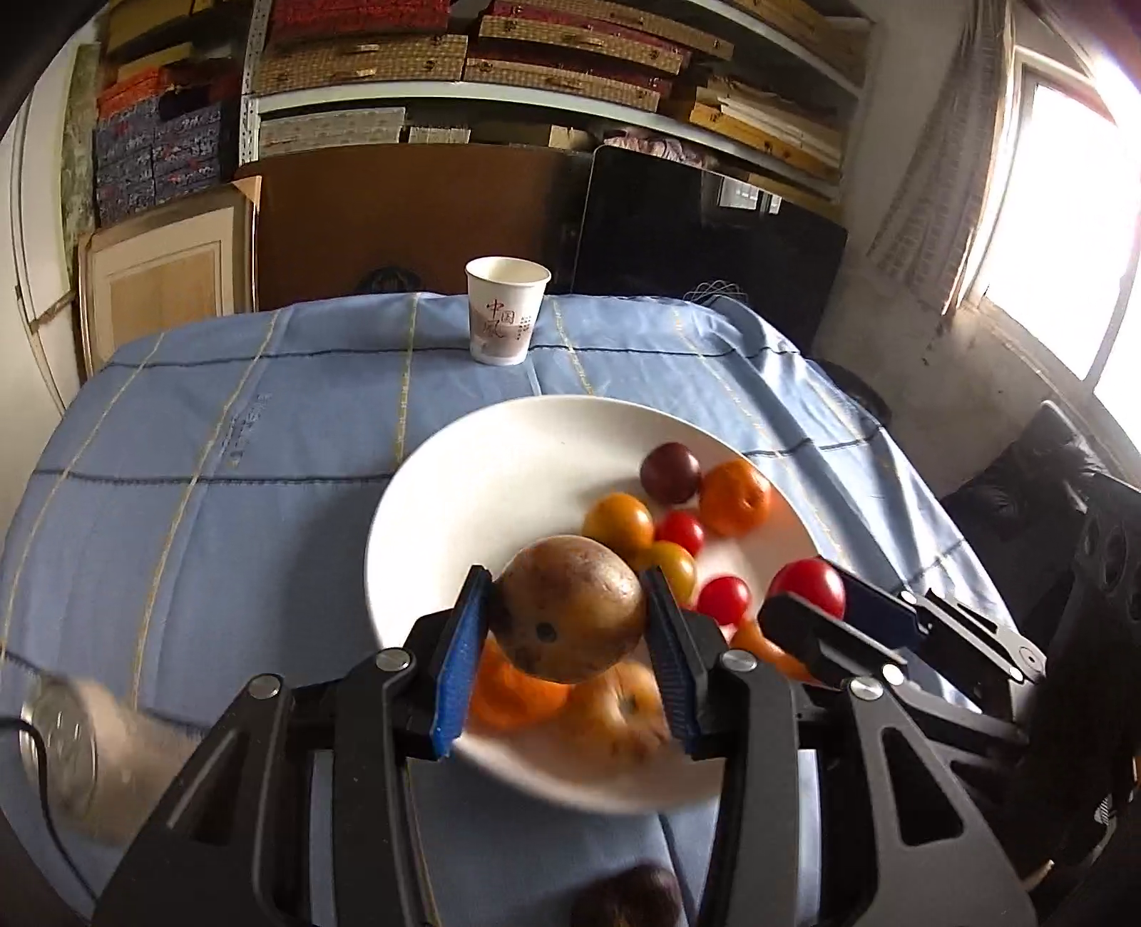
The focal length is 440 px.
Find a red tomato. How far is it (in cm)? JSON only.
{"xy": [810, 585], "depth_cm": 12.7}
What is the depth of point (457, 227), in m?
0.995
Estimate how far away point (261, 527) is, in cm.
21.8
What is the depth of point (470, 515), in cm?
24.5
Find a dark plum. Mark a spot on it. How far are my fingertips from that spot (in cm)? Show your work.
Where the fingertips would meet: pixel (563, 584), depth ≈ 13.1 cm
Dark plum: pixel (671, 473), depth ≈ 26.3 cm
Ahead = object depth − fingertip depth = 26.3 − 13.1 = 13.2 cm
Right of the fingertips ≈ 6.6 cm
Down from the fingertips ≈ -3.3 cm
Total distance = √(ahead² + right² + down²) = √(13.2² + 6.6² + (-3.3)²) = 15.1 cm
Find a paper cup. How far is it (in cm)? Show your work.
Pixel: (507, 311)
Edge pixels: (468, 310), (540, 310)
Apparent size = 540 − 468 = 72 px
Real size ≈ 6.1 cm
Distance from the camera = focal length × real size / apparent size = 440 × 6.1 / 72 = 37.3 cm
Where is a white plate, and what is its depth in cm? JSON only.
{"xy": [457, 493], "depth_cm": 24.5}
